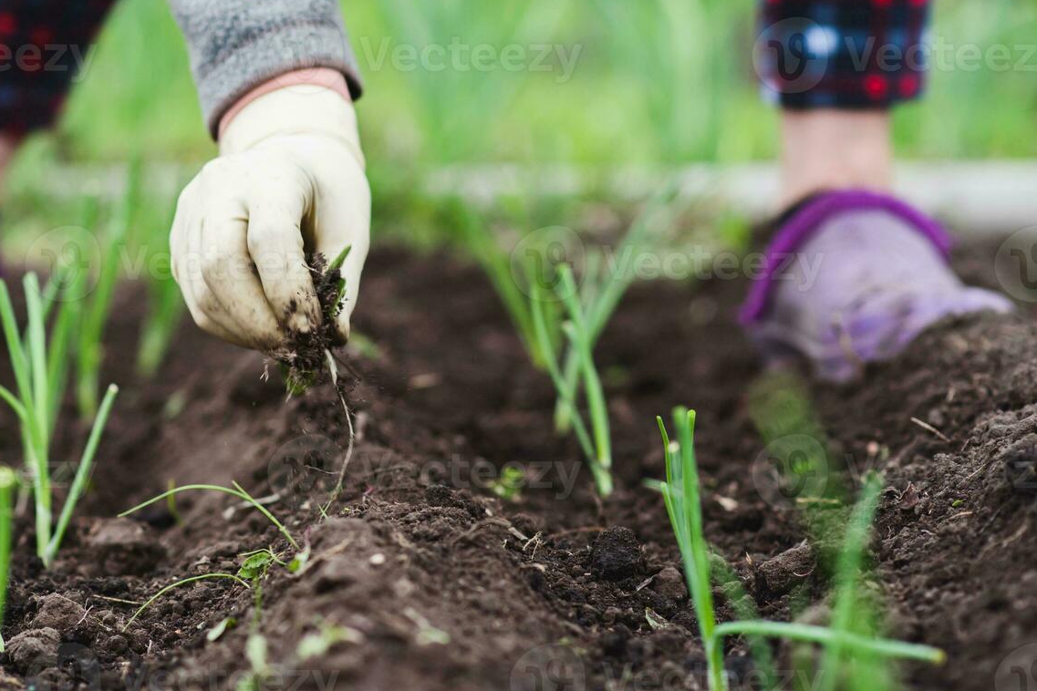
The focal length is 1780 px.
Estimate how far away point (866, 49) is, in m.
1.16
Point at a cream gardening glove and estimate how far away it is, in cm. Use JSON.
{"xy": [274, 218], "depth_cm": 78.7}
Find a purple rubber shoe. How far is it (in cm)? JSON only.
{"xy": [855, 283], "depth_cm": 110.2}
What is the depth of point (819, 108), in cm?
117.1
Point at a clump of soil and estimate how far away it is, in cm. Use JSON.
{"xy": [321, 333], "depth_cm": 82.0}
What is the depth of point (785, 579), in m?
0.83
